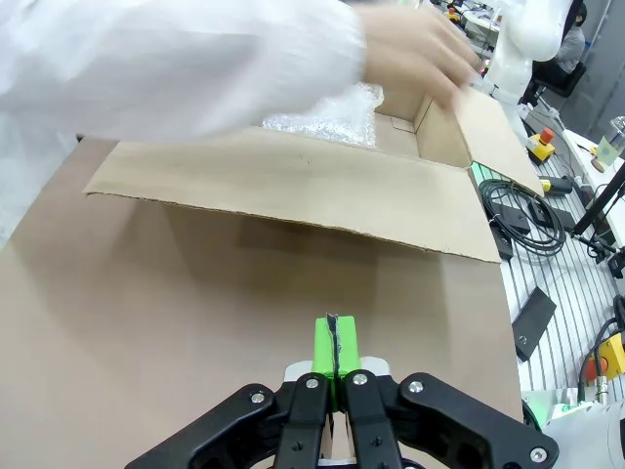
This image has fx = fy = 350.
additional distance the spot at pixel column 414, row 143 beyond the spot at pixel column 252, row 36: 349mm.
camera proximity the spot at pixel column 224, row 208 vs the spot at pixel column 391, row 163: The spot at pixel column 224, row 208.
the spot at pixel column 281, row 268 depth: 355mm.
direct distance the spot at pixel column 281, row 268–the spot at pixel column 224, row 208: 128mm.
line length the spot at pixel column 414, row 143 to the spot at pixel column 354, row 194: 308mm.
